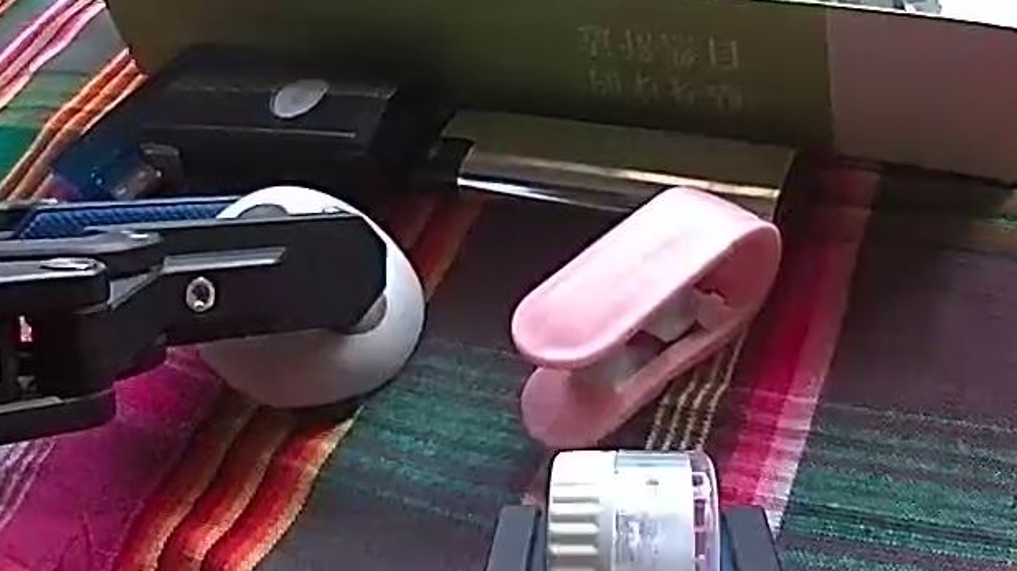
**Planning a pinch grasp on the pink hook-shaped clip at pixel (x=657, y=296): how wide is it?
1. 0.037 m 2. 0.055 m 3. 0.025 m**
3. 0.025 m

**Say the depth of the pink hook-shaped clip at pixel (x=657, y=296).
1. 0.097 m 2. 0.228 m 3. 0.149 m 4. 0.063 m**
3. 0.149 m

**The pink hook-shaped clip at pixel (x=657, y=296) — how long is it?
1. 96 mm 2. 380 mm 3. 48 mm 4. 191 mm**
3. 48 mm

